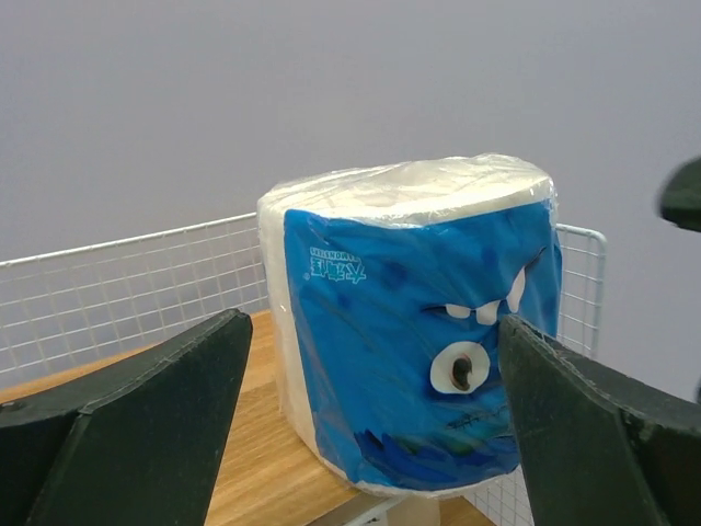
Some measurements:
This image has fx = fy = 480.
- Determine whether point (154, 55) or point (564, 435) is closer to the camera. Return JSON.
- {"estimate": "point (564, 435)"}
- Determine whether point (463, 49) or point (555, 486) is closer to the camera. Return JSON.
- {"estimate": "point (555, 486)"}
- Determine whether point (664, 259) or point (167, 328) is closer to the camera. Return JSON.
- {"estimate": "point (167, 328)"}
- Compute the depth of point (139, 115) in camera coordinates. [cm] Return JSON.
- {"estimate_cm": 30.1}
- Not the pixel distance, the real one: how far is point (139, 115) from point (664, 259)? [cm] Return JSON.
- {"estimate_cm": 48.9}
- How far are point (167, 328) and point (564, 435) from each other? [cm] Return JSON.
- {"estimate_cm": 28.5}
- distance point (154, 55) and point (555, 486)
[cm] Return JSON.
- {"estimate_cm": 30.5}
